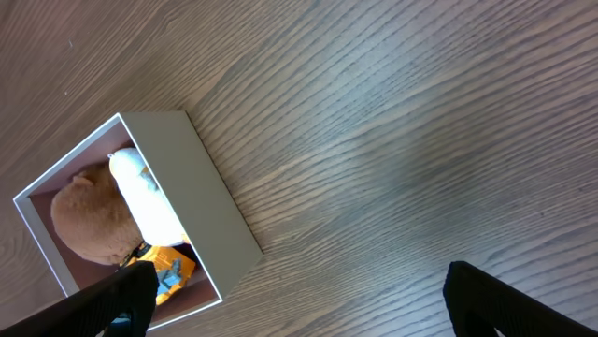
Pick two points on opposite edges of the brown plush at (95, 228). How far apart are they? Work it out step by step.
True span: about 10.4 cm
Opposite edges: (73, 179), (112, 263)
Span in pixels = sqrt((112 - 73)^2 + (263 - 179)^2) = 93 px
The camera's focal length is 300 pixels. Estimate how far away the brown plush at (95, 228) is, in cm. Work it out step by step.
Distance from the camera = focal length * true span / span in pixels = 300 * 10.4 / 93 = 33.5 cm
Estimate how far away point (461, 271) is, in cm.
8.5
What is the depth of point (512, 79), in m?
0.247
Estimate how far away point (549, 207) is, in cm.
25.6
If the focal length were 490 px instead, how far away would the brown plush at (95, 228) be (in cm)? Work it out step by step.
Distance from the camera = focal length * true span / span in pixels = 490 * 10.4 / 93 = 54.8 cm
